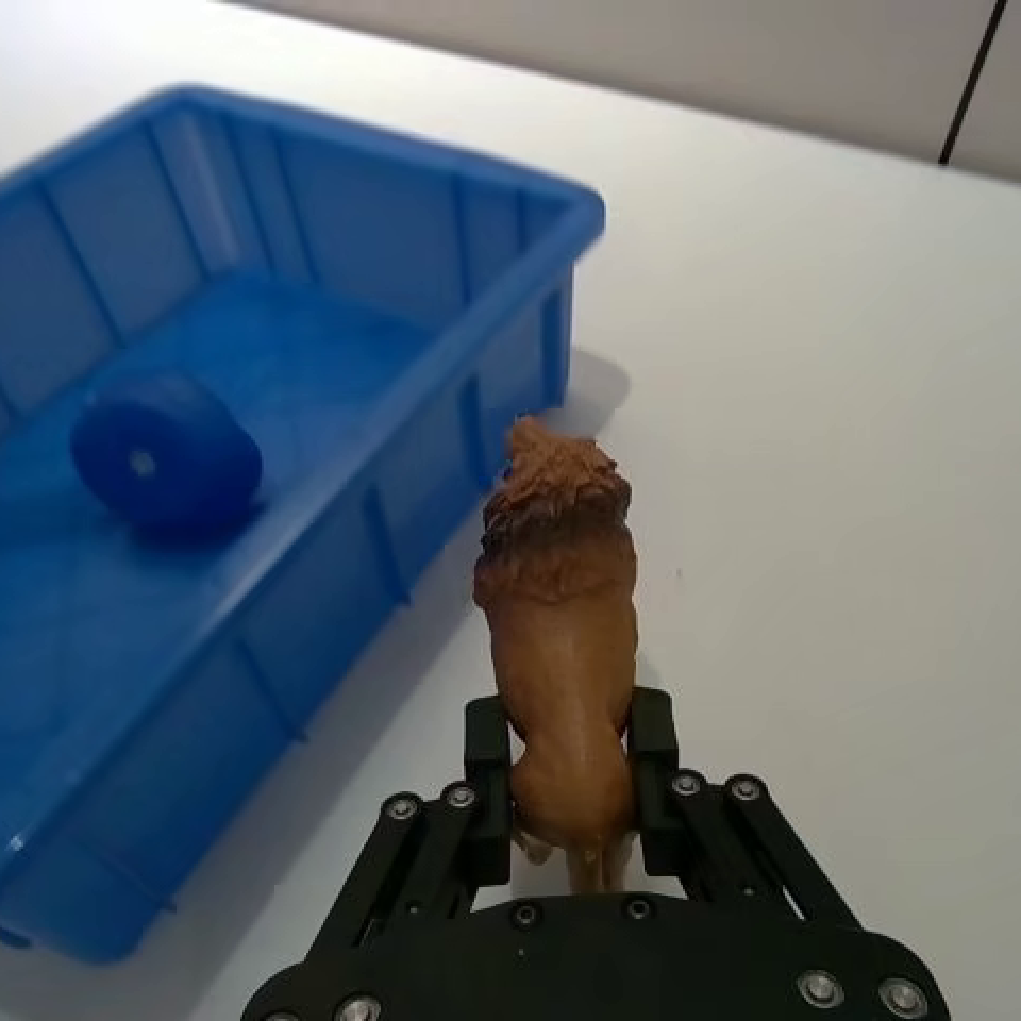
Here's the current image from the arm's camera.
Q: how far is the brown doll @ (558,577) from the blue box @ (507,213) in real life
I need it in inches.
A: My estimate is 5.9 inches.
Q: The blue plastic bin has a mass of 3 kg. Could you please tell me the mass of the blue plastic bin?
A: The blue plastic bin has a mass of 3 kg.
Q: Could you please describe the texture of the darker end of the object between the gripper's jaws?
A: Rough and shaggy, like a mane
Q: how wide is the brown doll @ (558,577), more than 2 inches? True or false?
A: false
Q: How big is the brown doll @ (558,577) along its longest side (inches)?
A: About 3.2 inches, I think.
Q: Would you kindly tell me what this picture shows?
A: A black gripper holds a brown animal figure, which looks like a lion, above a white surface beside a blue plastic bin with a rounded blue object inside.
